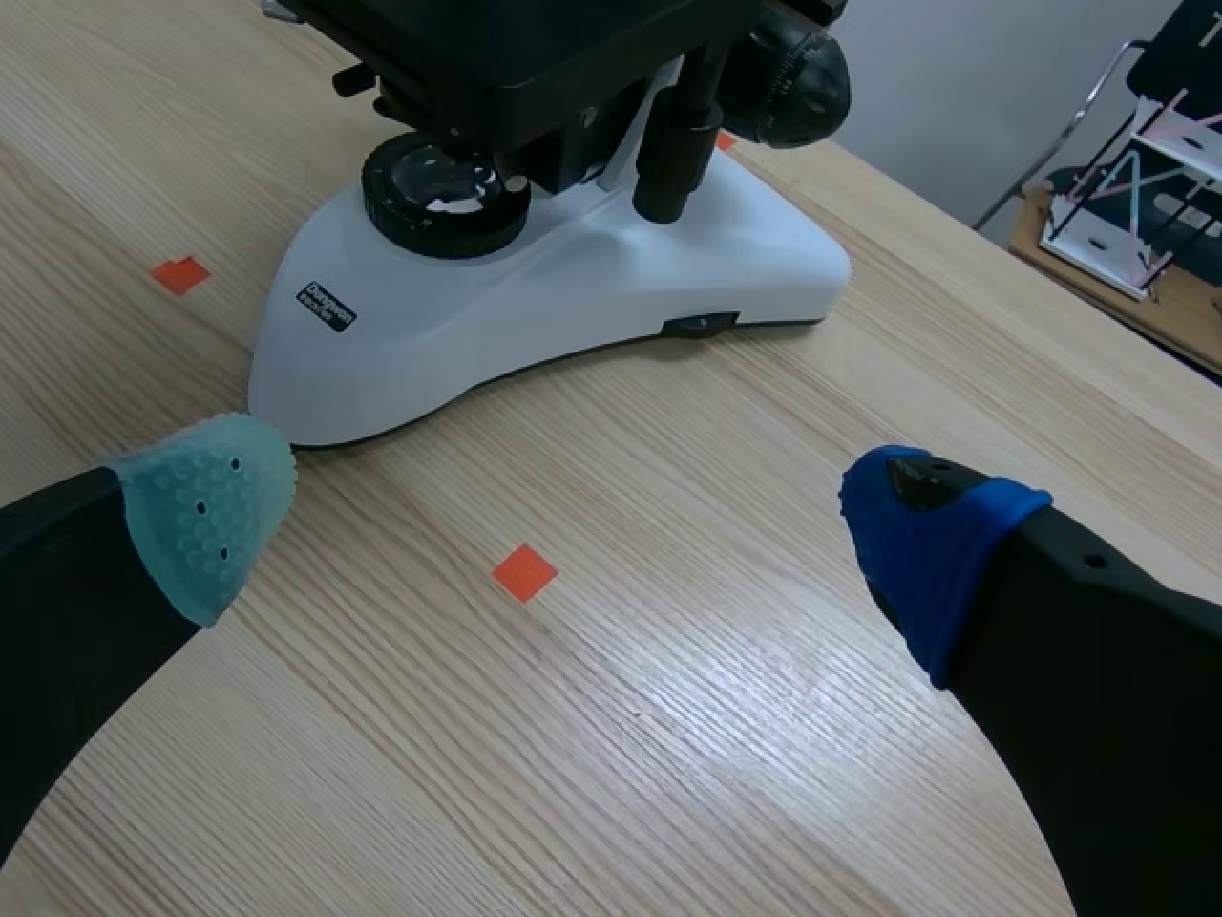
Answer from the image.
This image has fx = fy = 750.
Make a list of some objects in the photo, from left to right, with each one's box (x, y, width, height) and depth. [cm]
1. orange square sticker: [151, 256, 59, 40]; 34.3 cm
2. white microscope: [248, 0, 602, 447]; 28.7 cm
3. orange square sticker: [493, 544, 65, 60]; 30.3 cm

